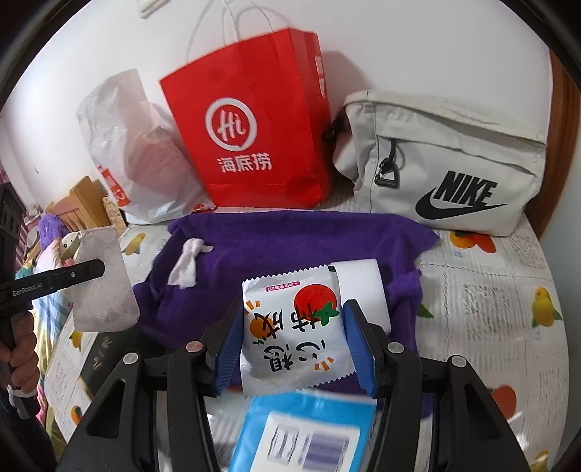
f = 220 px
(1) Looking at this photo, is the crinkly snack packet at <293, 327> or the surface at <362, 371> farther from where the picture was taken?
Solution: The crinkly snack packet at <293, 327> is more distant.
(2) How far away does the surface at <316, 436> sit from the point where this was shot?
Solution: 107 mm.
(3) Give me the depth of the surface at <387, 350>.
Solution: Close to 74 mm.
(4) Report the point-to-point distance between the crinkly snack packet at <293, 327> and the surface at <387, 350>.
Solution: Just about 49 mm.
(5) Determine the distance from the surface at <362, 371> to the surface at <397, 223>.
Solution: Roughly 215 mm in a straight line.
